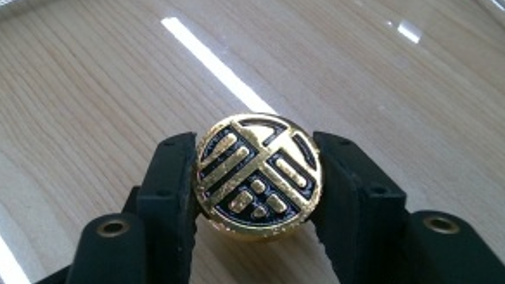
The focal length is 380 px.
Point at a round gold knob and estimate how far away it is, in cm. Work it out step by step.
Location: (258, 174)
Endpoints: (257, 115), (257, 239)
Apparent span = 239 - 115 = 124 px
True span: about 3.1 cm
Distance from the camera = focal length * true span / apparent span = 380 * 3.1 / 124 = 9.5 cm
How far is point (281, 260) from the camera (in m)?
0.115
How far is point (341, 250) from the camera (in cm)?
7.9
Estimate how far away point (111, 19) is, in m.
0.159
